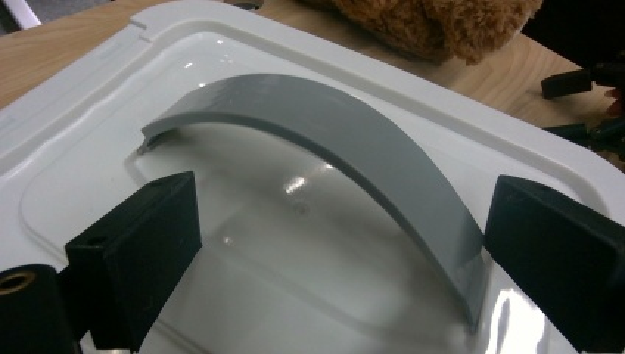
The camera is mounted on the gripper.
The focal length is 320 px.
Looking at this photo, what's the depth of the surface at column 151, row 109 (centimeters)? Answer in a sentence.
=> From the viewpoint of this photo, the surface at column 151, row 109 is 16.8 centimeters away.
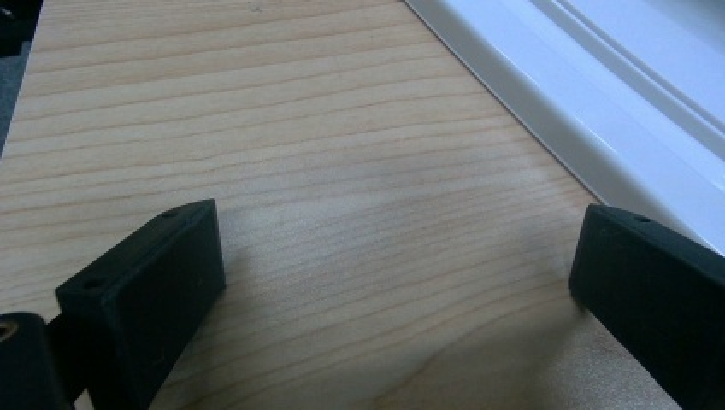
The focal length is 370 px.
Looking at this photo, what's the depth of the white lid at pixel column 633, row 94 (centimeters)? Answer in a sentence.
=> From the viewpoint of this photo, the white lid at pixel column 633, row 94 is 12.6 centimeters away.
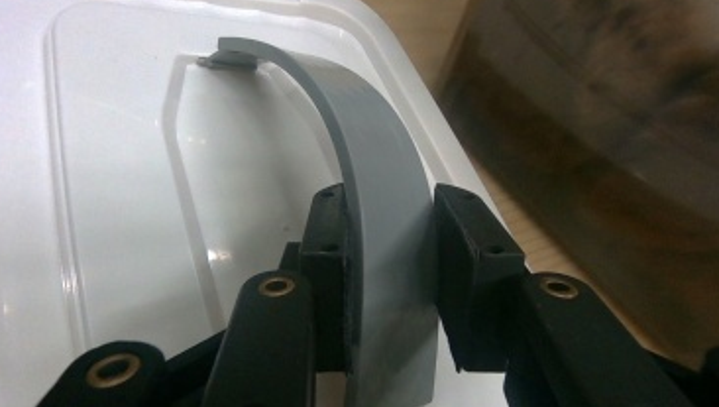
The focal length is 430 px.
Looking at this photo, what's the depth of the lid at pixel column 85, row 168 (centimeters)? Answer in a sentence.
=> From the viewpoint of this photo, the lid at pixel column 85, row 168 is 16.3 centimeters away.
